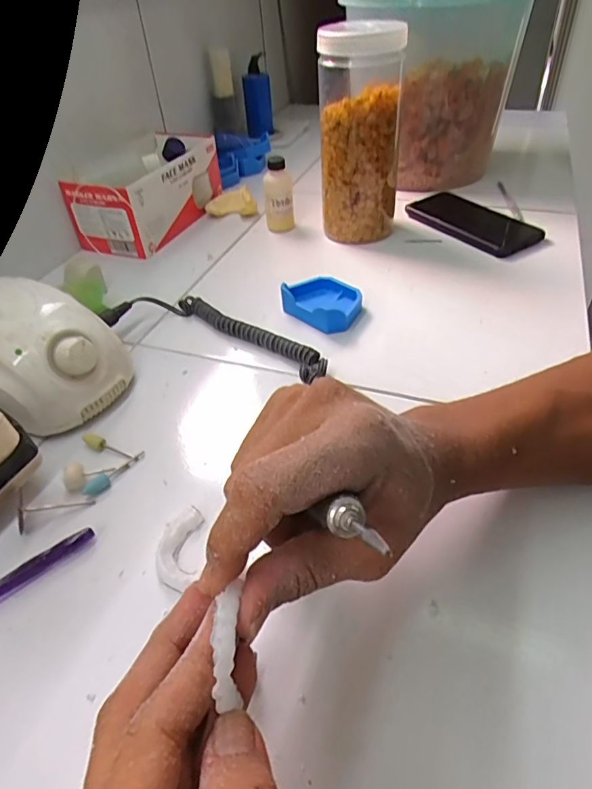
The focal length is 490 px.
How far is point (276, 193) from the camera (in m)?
0.60
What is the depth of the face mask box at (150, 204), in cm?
65.3
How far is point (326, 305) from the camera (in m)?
0.48
